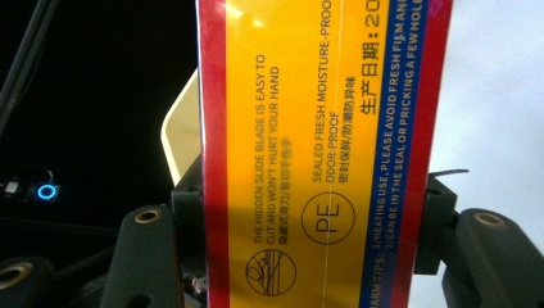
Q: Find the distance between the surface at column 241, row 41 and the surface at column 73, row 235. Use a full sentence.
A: The vector from the surface at column 241, row 41 to the surface at column 73, row 235 has a length of 1445 millimeters.
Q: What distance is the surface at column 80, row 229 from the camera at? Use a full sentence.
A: Relative to the camera, the surface at column 80, row 229 sits at a depth of 1180 millimeters.
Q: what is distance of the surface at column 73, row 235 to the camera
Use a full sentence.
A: The camera is separated from the surface at column 73, row 235 by 1182 millimeters.
